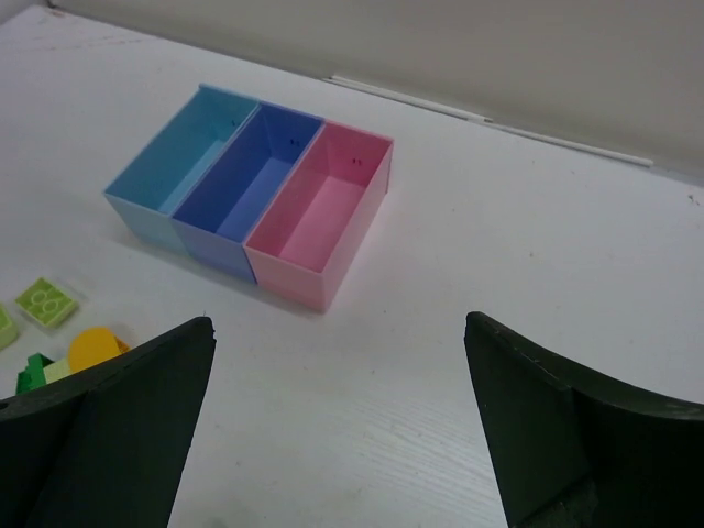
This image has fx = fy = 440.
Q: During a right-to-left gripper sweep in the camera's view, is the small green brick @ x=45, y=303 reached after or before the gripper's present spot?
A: After
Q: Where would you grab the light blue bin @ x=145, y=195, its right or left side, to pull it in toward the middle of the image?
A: Right
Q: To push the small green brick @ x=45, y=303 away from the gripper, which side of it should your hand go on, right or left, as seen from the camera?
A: Right
